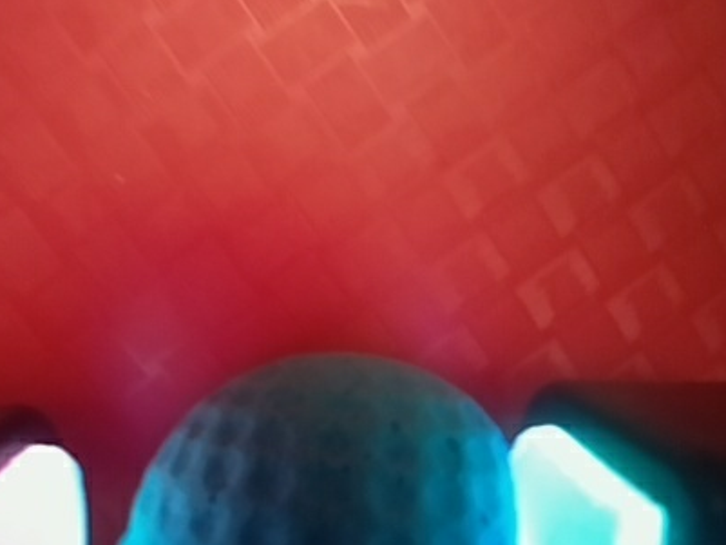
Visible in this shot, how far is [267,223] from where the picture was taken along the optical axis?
0.073 meters

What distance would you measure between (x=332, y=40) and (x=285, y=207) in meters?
0.021

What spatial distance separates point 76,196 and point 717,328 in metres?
0.088

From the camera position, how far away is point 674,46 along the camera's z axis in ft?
0.260

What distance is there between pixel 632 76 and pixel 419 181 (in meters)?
0.031

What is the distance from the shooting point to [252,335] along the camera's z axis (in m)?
0.076

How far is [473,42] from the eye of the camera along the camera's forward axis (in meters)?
0.074

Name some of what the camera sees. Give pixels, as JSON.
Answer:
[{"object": "knitted texture", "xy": [323, 513]}]

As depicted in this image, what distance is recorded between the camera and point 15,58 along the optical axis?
0.064 m

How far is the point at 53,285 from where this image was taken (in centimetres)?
7.0

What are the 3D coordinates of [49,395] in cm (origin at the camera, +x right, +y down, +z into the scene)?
(-4.0, 1.6, 7.2)

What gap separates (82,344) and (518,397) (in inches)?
2.27

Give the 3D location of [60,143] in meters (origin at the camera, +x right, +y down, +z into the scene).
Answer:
(-0.036, -0.015, 0.067)

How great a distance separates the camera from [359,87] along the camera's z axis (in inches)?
2.86

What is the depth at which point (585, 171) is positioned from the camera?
80mm
